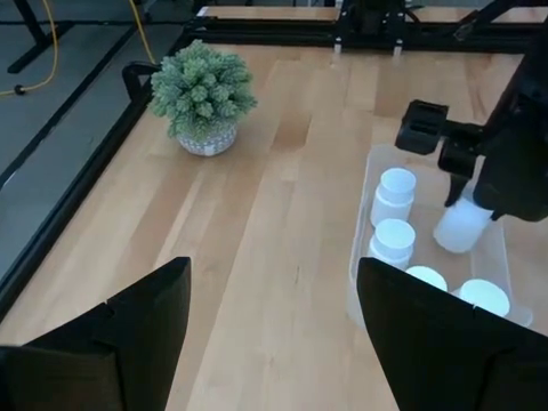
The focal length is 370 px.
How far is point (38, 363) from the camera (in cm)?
4.0
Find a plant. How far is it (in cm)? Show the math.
Position in the image: (201, 93)
Edges: (157, 114), (245, 65)
Size in the image = sqrt((245 - 157)^2 + (114 - 65)^2) = 101 px
True size ≈ 14.0 cm
Distance = focal length * true size / size in the image = 370 * 14.0 / 101 = 51.3 cm
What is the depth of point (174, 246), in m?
0.474
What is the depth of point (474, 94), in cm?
60.0
